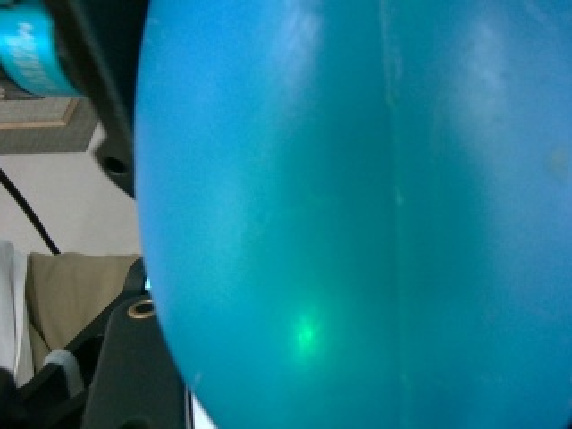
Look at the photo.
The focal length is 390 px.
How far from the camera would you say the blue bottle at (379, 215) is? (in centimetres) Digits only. 4.8
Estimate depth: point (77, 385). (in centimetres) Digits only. 7.9
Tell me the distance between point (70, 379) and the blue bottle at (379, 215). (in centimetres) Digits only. 6.9
